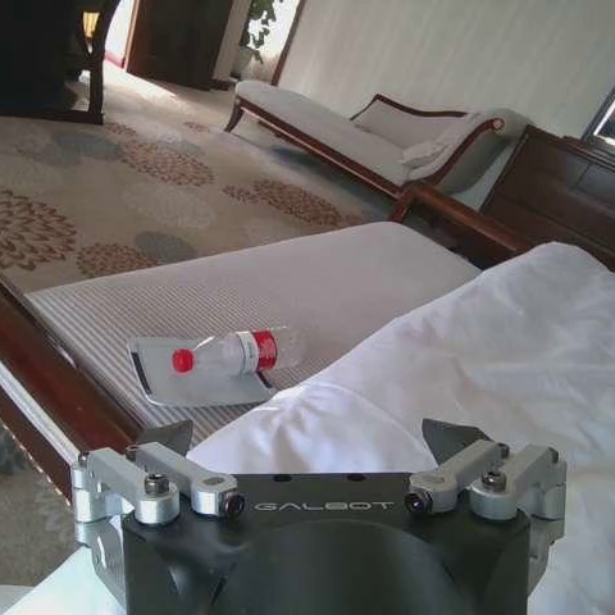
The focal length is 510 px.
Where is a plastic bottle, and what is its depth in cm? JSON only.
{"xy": [235, 352], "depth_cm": 72.2}
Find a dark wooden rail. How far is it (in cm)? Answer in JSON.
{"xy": [12, 338], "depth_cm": 47.3}
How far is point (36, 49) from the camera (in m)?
2.743
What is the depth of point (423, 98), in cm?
359.6
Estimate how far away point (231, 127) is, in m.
3.742
